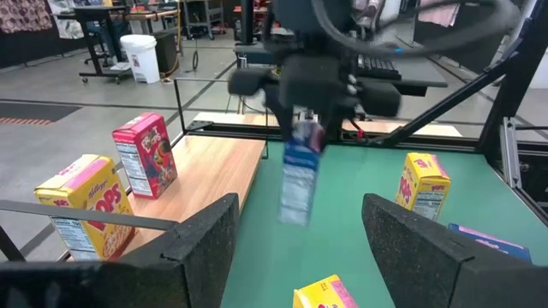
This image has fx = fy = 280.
| end effector approach distance the yellow cereal box located at (x=84, y=187) (centimetres) | 17 |
| sensor-to-red box located at (x=141, y=139) distance (centimetres) | 41 |
| the yellow cereal box located at (x=84, y=187) left or right of hand | left |
| left or right from the fingertips to the red box located at (x=141, y=139) | left |
